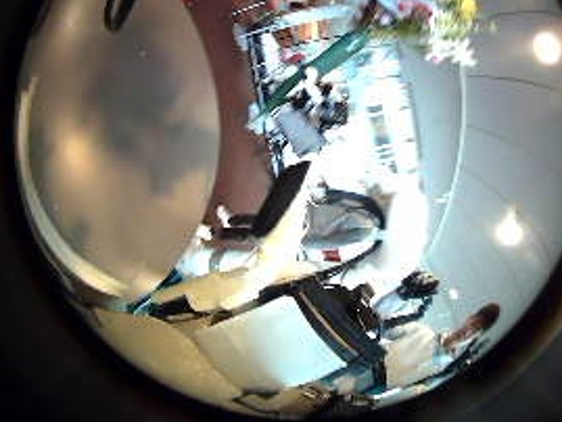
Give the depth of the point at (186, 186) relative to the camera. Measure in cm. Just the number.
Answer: 44.3
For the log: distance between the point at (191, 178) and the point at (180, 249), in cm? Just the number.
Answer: 20.8
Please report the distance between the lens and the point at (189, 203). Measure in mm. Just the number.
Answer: 454
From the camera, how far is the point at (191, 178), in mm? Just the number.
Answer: 455
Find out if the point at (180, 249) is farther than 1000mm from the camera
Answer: no
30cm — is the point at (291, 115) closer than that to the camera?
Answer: yes
